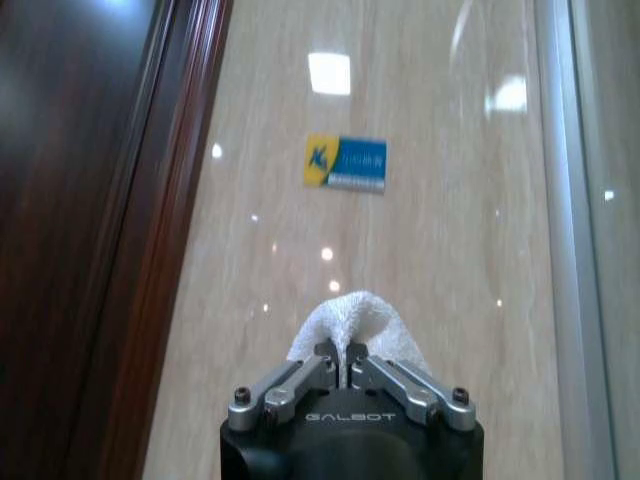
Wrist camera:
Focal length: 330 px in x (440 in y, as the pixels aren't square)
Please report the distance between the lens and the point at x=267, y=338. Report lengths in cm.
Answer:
Around 42.4 centimeters
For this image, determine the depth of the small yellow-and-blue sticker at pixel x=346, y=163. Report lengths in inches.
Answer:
Around 18.5 inches
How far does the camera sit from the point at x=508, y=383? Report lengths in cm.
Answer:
Around 39.3 centimeters
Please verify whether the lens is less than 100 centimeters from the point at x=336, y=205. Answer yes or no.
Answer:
Yes
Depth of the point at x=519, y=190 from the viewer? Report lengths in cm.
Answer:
Around 44.6 centimeters
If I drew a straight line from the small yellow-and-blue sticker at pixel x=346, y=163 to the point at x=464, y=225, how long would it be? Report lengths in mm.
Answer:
Around 175 millimeters
